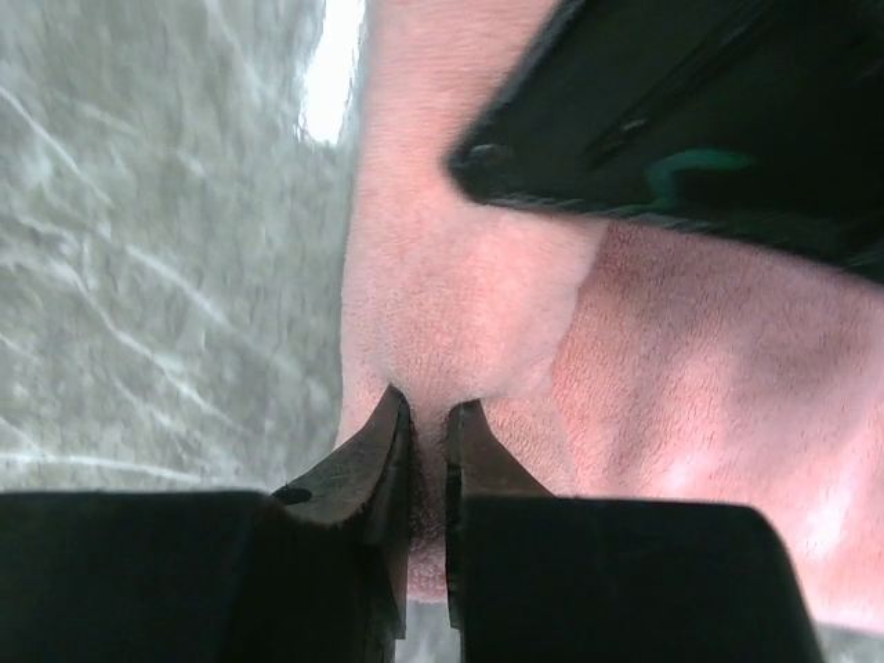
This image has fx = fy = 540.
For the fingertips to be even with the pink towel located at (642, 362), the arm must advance 3.0 centimeters.
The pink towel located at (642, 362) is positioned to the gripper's right.
